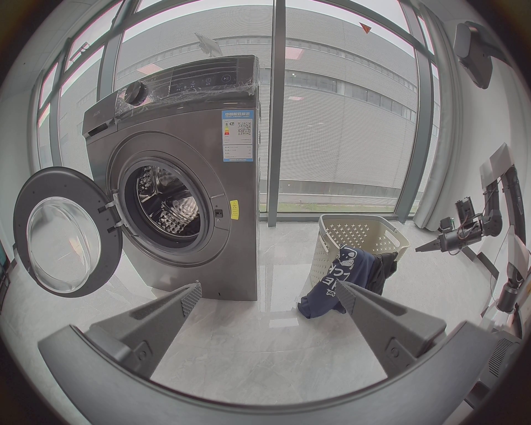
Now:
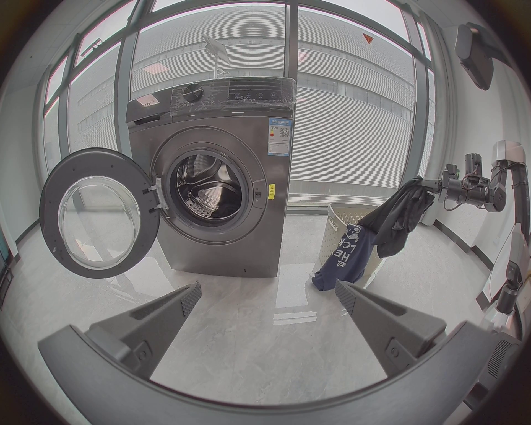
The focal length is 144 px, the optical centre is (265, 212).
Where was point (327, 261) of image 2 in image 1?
[316, 286]
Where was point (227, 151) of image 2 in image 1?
[177, 160]
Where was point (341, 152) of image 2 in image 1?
[338, 152]
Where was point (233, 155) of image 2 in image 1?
[184, 165]
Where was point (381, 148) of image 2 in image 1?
[383, 147]
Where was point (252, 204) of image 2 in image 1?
[214, 224]
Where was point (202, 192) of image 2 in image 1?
[176, 202]
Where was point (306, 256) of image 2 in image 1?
[295, 273]
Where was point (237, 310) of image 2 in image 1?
[210, 337]
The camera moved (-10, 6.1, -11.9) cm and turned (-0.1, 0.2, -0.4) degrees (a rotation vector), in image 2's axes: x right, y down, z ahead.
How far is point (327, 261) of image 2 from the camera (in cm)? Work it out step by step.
Match in image 1: (316, 286)
Lens distortion: too large to triangulate
Estimated depth ≈ 61.3 cm
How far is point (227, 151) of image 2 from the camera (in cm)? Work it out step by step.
Match in image 1: (177, 160)
Lens distortion: too large to triangulate
Estimated depth ≈ 42.5 cm
